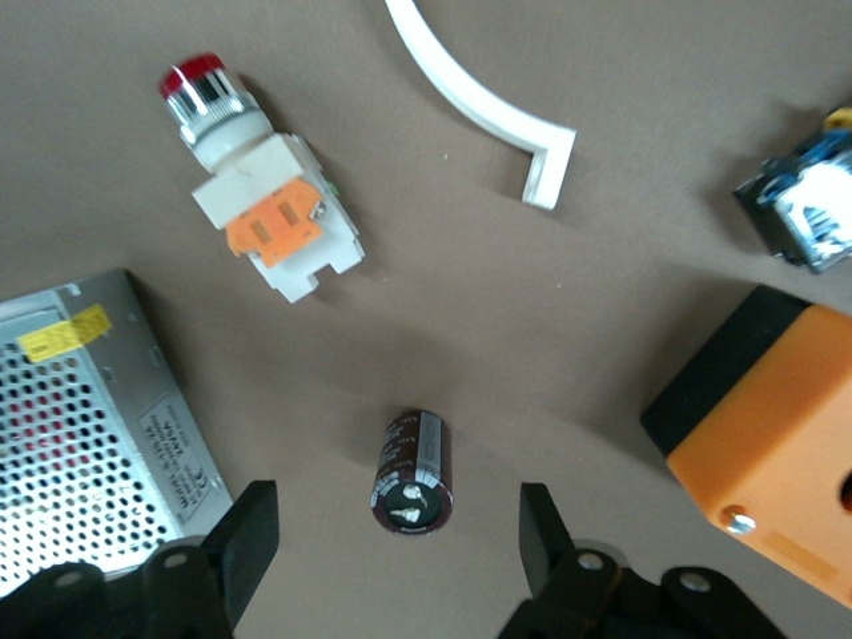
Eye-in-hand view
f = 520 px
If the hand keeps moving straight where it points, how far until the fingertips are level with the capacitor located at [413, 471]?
0.018 metres
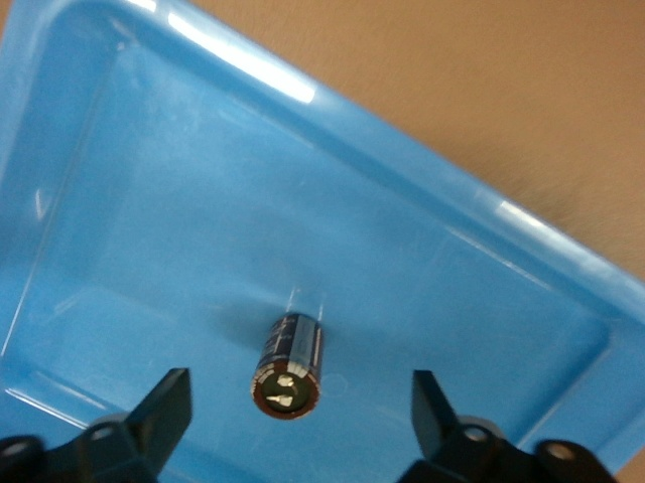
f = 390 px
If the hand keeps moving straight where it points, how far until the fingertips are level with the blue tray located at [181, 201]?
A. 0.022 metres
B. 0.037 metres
B. 0.037 metres
